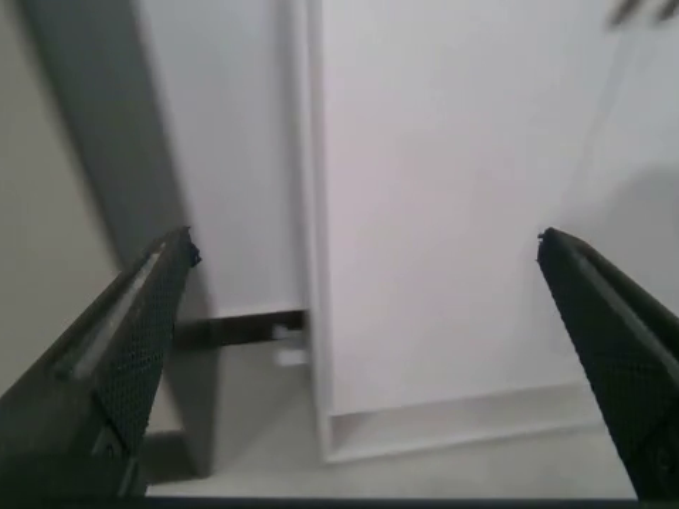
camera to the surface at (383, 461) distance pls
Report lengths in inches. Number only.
26.5
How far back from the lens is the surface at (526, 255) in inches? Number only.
17.9
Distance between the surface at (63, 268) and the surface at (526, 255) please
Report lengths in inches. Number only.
16.5
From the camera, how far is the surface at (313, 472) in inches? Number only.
25.9
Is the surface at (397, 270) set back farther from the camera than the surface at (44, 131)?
yes
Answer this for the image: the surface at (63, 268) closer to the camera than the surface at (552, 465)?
yes
